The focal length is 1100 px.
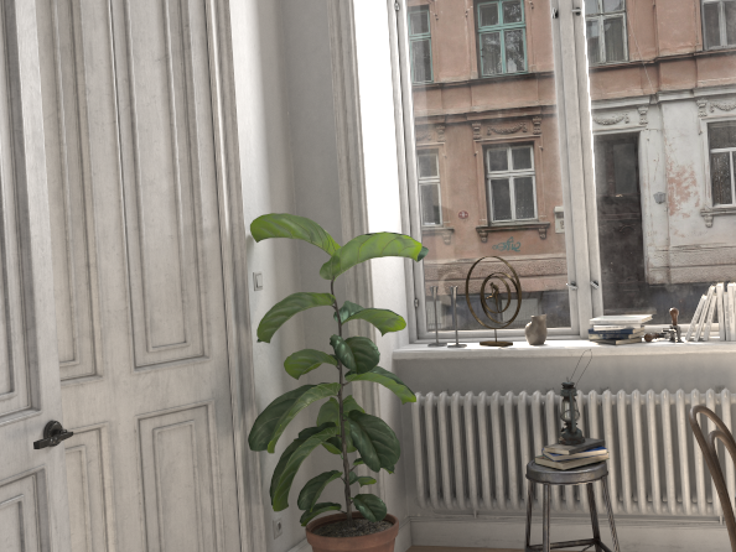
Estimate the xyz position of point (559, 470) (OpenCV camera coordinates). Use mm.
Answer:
(772, 785, 4444)

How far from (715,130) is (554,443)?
161cm

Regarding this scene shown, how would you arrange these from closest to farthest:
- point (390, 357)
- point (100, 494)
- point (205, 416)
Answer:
1. point (100, 494)
2. point (205, 416)
3. point (390, 357)

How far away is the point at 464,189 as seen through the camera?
5.40 m

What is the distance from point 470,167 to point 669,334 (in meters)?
1.26

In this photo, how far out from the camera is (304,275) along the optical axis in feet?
17.0

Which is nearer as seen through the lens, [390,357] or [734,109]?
[734,109]

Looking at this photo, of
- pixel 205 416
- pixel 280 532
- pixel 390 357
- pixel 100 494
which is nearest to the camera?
pixel 100 494

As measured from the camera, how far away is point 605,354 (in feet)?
16.1

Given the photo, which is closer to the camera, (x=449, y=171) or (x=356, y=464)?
(x=356, y=464)

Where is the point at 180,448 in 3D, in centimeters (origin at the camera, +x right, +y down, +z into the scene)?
(-73, 68, 439)

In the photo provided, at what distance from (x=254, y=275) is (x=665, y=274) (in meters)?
1.91

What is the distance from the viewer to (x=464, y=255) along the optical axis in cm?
542

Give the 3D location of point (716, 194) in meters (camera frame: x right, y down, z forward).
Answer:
(1.60, -0.37, 4.97)

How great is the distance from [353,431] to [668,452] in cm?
138

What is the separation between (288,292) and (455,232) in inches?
36.3

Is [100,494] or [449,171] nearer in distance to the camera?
[100,494]

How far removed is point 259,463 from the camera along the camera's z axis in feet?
15.2

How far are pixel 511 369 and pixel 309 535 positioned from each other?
48.5 inches

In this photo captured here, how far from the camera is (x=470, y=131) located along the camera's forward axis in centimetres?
536

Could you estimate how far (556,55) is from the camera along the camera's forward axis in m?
5.16

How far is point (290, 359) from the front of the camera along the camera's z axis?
15.7 ft

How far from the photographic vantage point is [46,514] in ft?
11.3
